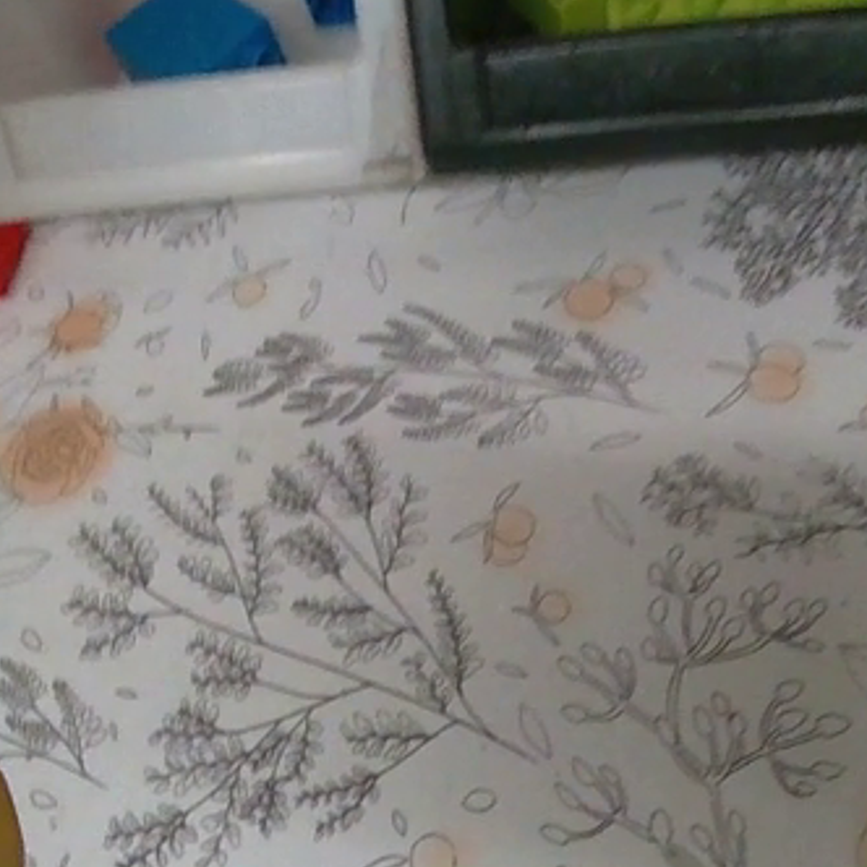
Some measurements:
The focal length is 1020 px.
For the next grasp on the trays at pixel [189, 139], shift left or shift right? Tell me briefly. That's left.
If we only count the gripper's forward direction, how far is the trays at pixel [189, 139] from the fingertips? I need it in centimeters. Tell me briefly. 18.6 cm from the fingertips.
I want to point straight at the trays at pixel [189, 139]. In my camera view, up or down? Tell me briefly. Up, toward the trays at pixel [189, 139].
